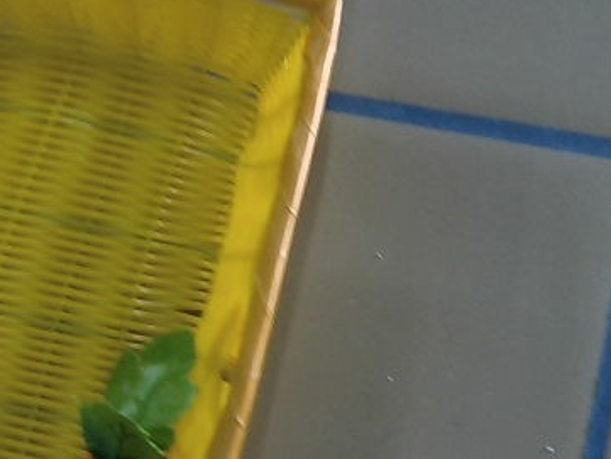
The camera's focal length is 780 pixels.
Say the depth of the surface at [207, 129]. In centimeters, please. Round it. Maybe 37 centimeters.
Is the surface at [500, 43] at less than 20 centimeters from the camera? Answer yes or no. No.
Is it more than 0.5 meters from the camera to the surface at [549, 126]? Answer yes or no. No.
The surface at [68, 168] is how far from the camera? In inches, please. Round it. 15 inches from the camera.
